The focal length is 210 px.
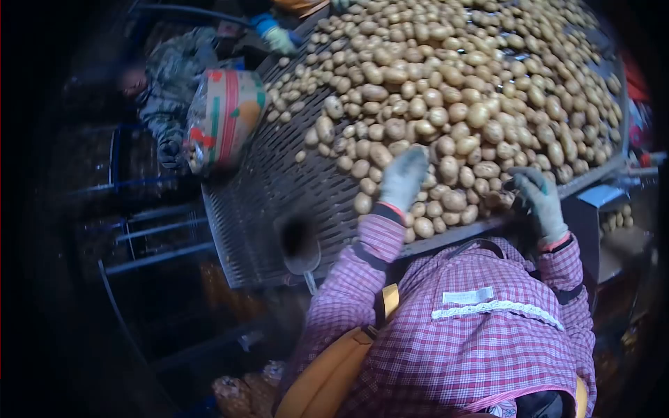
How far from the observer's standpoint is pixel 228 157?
2.562 ft

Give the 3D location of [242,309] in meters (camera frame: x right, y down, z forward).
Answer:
(-1.135, 1.038, 1.962)

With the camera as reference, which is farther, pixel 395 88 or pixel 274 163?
pixel 274 163

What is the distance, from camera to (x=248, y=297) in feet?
6.200

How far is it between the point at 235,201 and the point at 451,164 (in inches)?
41.57

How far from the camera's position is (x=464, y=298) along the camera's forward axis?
0.720ft

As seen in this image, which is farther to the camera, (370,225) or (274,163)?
(274,163)

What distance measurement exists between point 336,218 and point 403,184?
1.200 feet

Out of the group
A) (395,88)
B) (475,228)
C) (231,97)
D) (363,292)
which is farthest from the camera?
(231,97)

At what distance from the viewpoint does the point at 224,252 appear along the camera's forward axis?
1.205 meters

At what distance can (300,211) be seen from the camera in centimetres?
80.3

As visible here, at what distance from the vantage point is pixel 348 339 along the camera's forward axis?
0.233 meters

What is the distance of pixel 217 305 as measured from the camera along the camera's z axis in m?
1.971

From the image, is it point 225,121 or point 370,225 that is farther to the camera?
point 225,121

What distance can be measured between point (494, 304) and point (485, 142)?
38.3 cm

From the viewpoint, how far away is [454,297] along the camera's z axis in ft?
0.750

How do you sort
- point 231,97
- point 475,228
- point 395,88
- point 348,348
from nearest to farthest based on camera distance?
point 348,348
point 475,228
point 395,88
point 231,97

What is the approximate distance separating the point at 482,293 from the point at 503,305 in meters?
0.039

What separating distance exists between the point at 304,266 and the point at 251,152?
1.937 ft

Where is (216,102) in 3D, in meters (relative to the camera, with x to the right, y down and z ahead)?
(-0.477, -0.409, 0.601)

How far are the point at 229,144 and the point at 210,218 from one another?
2.358 ft

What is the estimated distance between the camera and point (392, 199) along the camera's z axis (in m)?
0.391

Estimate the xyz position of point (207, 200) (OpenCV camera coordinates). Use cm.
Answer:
(-93.0, -9.3, 121.4)
